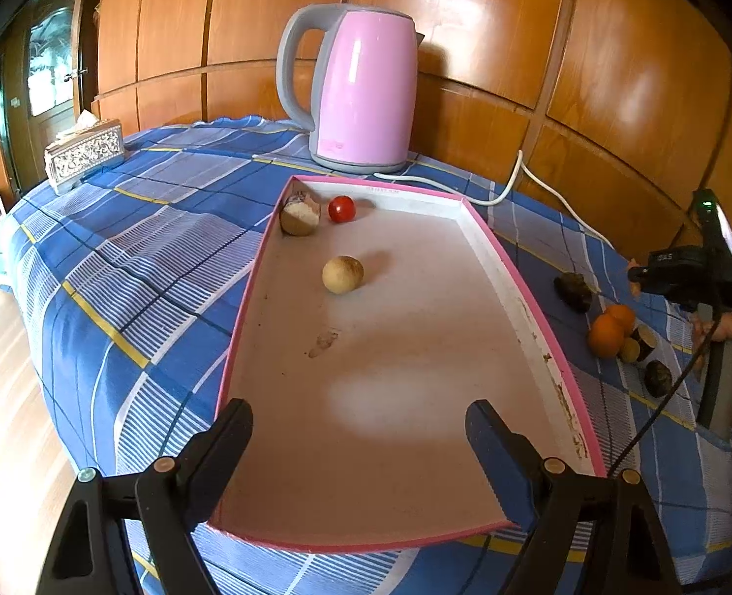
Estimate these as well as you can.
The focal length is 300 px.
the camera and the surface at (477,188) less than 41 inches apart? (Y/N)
Y
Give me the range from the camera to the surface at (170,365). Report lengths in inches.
5.6 inches
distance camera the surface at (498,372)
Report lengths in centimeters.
17.4 centimeters
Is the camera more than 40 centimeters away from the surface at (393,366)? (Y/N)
N
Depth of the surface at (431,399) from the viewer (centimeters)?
15.4 centimeters
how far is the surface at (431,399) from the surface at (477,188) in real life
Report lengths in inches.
14.7 inches
